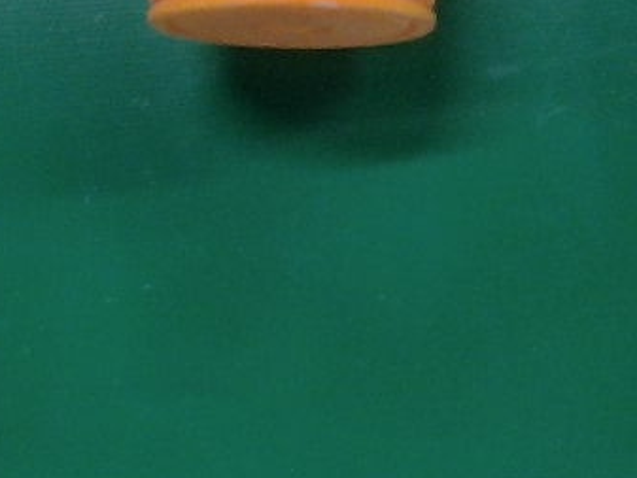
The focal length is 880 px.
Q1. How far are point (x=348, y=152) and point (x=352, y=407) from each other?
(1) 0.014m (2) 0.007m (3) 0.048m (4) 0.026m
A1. 3

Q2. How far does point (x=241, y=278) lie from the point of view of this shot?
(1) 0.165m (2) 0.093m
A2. 1

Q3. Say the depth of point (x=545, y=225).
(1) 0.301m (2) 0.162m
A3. 2

